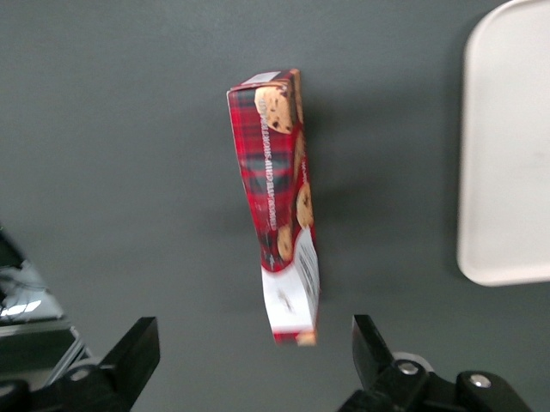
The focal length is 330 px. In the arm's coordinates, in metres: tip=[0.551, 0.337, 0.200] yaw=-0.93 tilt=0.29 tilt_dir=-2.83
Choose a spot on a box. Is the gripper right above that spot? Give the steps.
Box: at (280, 197)
Going straight down, the gripper lands at: (274, 217)
Gap right in the picture ≈ 0.005 m
Gap up in the picture ≈ 0.016 m
Picture right, in the arm's axes = (cos(yaw), sin(yaw)) = (cos(-0.93), sin(-0.93)) = (0.598, -0.802)
Picture up, in the arm's axes = (-sin(yaw), cos(yaw)) = (0.802, 0.598)
Move = gap right * picture right + gap up * picture up = 0.005 * (0.598, -0.802) + 0.016 * (0.802, 0.598) = (0.016, 0.006) m
New position = tip + move = (0.551, 0.337) + (0.016, 0.006) = (0.567, 0.343) m
Distance to move = sqrt(0.016^2 + 0.006^2) = 0.017 m
Lined up (within 0.02 m)? 0.017 < 0.02, so yes
